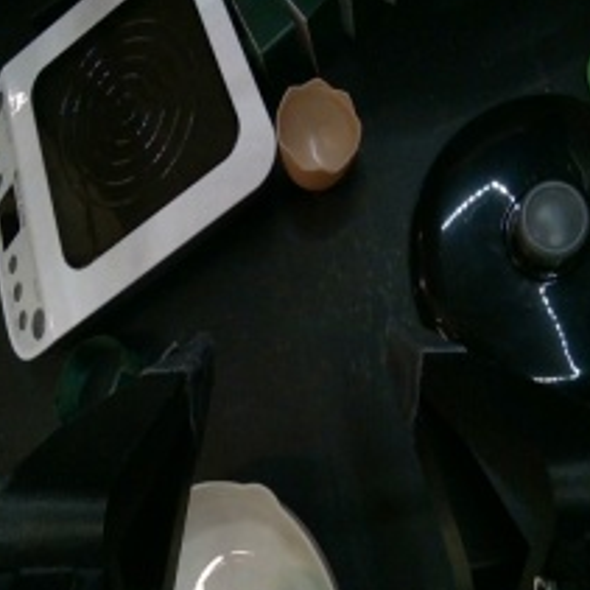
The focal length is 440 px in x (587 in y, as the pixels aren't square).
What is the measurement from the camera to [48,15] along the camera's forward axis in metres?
0.318

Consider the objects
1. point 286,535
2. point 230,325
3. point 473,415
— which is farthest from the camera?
point 230,325

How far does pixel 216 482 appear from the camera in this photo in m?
0.200

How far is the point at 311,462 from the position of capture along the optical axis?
0.213 meters

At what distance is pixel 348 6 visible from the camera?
23.6cm

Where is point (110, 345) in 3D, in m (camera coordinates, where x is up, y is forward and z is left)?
(-0.021, 0.237, 0.101)

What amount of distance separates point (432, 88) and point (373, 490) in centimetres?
16.1

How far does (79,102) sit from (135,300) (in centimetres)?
9.6

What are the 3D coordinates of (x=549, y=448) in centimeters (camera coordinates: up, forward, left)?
(-2.0, 7.7, -4.4)

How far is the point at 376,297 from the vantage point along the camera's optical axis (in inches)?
8.79

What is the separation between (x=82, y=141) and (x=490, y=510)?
24.8 cm

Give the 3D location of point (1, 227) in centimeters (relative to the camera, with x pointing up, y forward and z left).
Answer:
(3.1, 26.4, 18.3)

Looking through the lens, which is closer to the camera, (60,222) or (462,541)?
(462,541)

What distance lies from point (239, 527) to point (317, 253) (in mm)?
110

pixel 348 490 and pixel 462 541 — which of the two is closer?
pixel 462 541

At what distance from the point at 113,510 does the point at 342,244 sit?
0.582 feet

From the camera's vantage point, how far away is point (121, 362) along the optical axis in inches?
9.21

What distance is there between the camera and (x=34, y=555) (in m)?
0.068

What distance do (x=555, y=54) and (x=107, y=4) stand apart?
0.256 metres

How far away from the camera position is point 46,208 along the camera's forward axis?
0.811 ft

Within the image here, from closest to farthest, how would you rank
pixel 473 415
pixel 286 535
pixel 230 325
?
pixel 473 415, pixel 286 535, pixel 230 325

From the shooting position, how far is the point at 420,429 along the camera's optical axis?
0.411 ft
